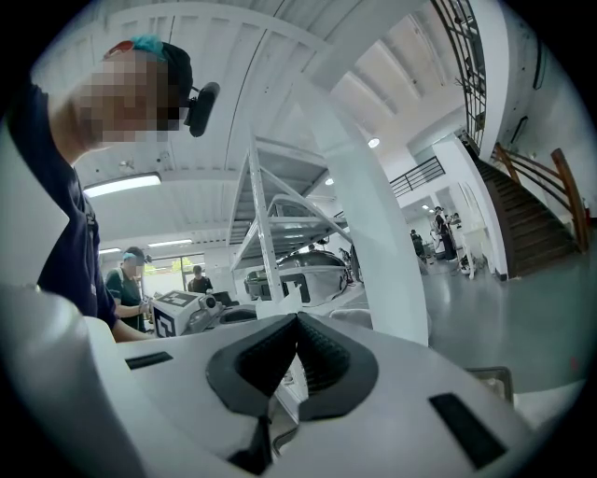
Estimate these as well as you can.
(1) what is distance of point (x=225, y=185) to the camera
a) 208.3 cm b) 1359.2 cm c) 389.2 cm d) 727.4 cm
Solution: a)
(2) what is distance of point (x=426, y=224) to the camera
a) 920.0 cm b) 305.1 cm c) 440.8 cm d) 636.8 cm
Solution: c)
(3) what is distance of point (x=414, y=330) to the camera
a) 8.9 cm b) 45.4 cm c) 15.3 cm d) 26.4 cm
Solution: b)
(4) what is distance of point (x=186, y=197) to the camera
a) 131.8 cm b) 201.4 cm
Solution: b)
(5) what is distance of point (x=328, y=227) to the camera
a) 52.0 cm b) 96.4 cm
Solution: b)
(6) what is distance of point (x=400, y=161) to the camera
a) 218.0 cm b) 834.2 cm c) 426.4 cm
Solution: c)
